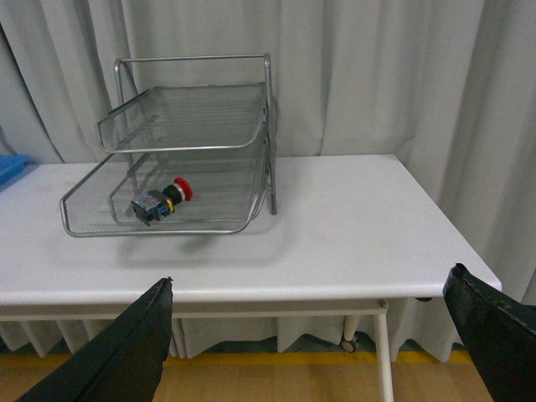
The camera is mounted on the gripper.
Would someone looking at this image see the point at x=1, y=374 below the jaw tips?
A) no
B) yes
B

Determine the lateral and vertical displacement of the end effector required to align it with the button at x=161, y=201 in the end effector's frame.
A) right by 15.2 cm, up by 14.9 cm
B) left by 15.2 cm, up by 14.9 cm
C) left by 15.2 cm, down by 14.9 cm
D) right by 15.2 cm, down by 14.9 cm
C

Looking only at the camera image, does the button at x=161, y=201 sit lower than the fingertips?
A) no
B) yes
A

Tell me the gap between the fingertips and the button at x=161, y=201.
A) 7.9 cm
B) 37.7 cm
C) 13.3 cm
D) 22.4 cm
B

